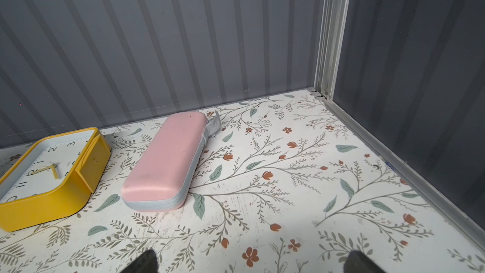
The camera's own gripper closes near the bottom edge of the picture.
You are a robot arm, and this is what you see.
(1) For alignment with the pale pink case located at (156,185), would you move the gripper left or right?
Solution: Left
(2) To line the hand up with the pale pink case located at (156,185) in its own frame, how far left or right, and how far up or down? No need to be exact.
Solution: Left: 11cm, then down: 5cm
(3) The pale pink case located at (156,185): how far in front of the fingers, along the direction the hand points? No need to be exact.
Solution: 12cm
